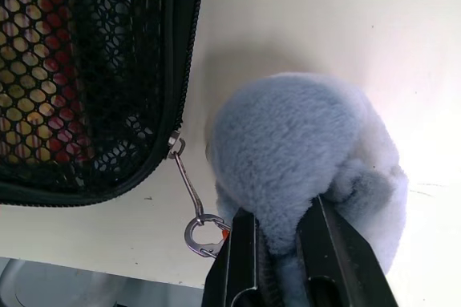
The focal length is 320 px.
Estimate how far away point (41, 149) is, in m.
0.113
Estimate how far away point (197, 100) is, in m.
0.125
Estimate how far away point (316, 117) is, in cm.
7.8
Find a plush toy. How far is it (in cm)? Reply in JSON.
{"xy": [297, 147], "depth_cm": 7.7}
